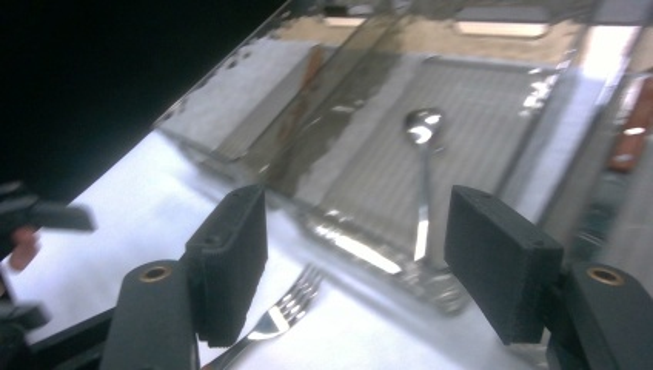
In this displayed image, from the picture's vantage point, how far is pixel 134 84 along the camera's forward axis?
24.12 inches

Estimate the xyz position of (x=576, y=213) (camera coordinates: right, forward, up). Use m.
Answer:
(0.173, 0.229, -0.020)

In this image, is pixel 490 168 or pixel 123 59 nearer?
pixel 490 168

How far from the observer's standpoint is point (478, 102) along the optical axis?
0.321 metres

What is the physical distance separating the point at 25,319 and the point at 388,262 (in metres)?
0.230

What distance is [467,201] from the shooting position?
0.087 meters

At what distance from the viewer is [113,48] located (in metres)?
0.567

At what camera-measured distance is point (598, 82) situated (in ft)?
0.940

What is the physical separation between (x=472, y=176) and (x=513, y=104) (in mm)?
91

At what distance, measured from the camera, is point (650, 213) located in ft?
0.702

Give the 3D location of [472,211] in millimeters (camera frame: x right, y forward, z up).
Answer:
(37, 85, -7)

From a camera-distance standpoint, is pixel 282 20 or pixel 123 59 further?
pixel 123 59

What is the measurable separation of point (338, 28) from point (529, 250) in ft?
1.471

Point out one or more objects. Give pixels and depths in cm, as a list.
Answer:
- silver spoon (422, 178): 29.0 cm

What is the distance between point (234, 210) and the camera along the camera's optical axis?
0.269 ft

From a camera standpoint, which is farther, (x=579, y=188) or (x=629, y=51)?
(x=629, y=51)

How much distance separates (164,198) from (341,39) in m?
0.313

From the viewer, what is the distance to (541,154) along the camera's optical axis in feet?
0.870
